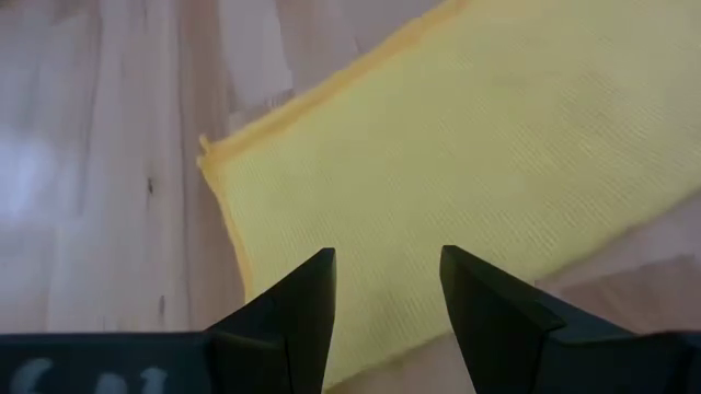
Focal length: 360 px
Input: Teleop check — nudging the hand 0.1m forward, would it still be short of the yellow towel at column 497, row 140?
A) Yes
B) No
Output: B
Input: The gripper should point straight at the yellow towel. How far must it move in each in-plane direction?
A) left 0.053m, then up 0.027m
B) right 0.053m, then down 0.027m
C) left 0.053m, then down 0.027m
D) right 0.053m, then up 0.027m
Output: D
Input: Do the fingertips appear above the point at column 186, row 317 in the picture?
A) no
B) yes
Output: B
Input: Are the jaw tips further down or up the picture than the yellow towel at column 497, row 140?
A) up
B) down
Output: B
